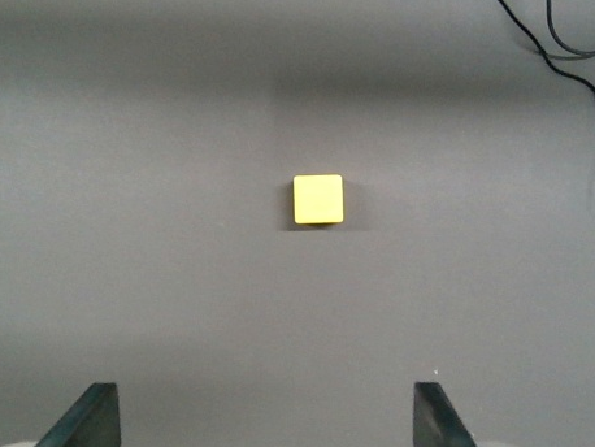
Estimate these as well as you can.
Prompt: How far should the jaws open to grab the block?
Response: around 2.0 inches

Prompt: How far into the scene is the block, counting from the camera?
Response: around 20.9 inches

